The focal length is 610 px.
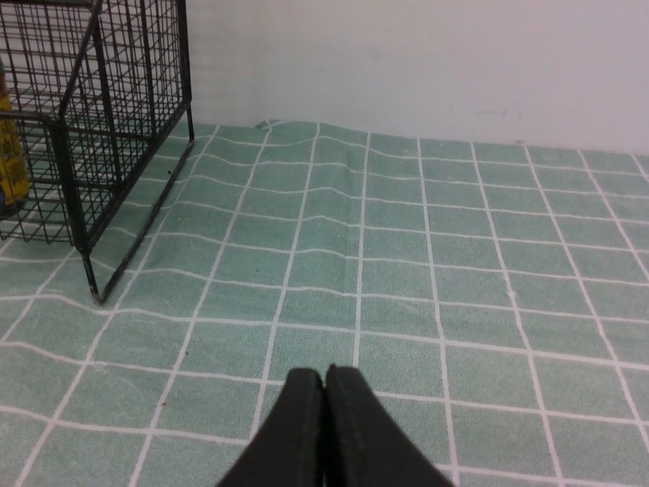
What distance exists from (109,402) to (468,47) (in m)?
0.407

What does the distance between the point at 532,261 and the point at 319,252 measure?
0.147m

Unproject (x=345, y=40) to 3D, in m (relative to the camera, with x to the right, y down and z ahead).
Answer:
(0.018, -0.174, 0.532)

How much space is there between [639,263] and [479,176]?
0.148 meters

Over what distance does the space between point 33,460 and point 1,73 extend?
0.202 meters

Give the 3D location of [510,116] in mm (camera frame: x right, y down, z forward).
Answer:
(169, -116, 569)

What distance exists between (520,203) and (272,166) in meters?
0.205

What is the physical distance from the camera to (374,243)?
1.437 ft

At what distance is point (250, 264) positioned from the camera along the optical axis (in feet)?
1.334

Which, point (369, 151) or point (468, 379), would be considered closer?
point (468, 379)

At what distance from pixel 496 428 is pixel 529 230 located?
200 millimetres

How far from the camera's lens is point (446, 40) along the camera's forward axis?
529 mm

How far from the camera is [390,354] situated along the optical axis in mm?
344

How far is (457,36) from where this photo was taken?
0.527 metres

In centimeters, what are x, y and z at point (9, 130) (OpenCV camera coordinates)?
(-17.9, -6.4, 34.5)

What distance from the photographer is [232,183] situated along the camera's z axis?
1.622 feet

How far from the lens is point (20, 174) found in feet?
1.213

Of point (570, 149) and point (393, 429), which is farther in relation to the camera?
point (570, 149)

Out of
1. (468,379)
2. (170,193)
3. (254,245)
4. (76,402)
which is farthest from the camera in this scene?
(170,193)

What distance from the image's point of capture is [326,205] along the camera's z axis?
1.560 ft

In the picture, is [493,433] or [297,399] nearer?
[297,399]

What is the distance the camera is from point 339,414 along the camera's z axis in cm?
9.4

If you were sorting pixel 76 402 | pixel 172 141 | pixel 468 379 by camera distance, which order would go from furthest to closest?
pixel 172 141 → pixel 468 379 → pixel 76 402
